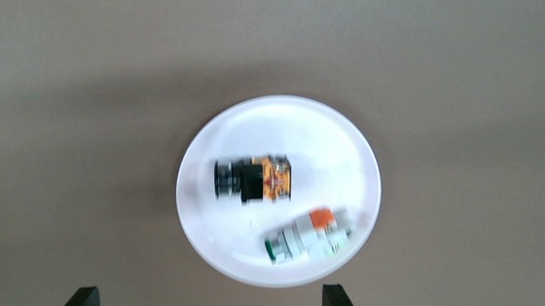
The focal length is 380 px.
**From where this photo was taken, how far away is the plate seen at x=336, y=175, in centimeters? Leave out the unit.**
35.2

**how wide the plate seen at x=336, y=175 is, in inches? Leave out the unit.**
7.4

